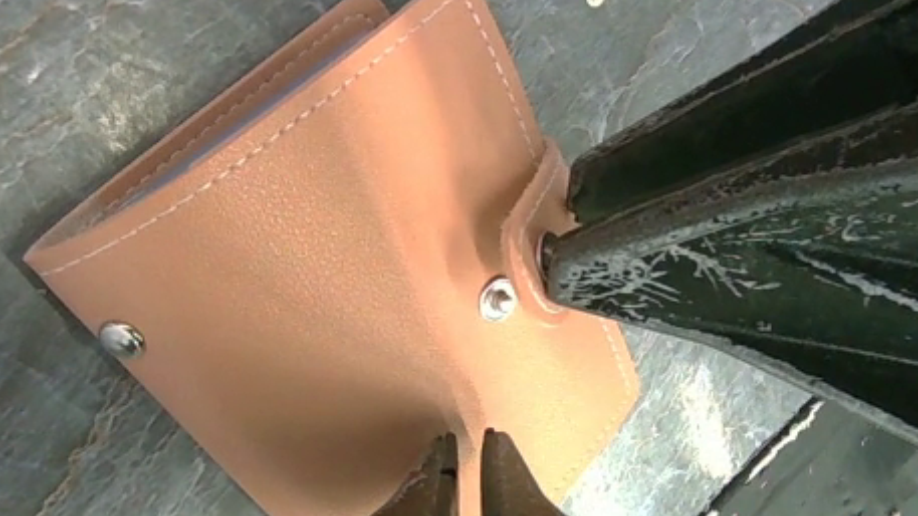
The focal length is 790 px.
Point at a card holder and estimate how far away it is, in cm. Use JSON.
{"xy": [286, 270], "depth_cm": 12.2}
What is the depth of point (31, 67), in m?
0.110
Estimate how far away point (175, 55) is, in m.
0.121
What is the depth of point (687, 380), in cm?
22.0
